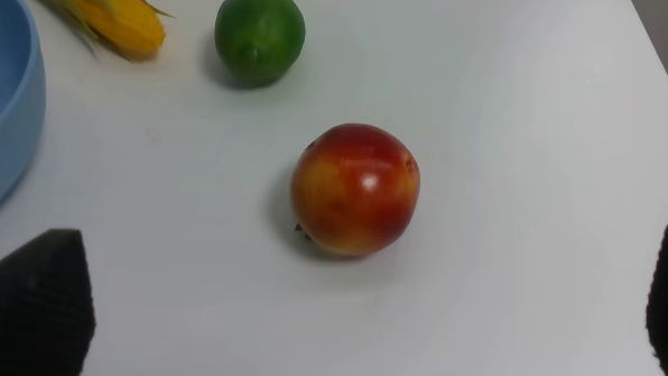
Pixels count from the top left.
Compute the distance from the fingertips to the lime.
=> 37.3 cm
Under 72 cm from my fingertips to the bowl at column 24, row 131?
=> yes
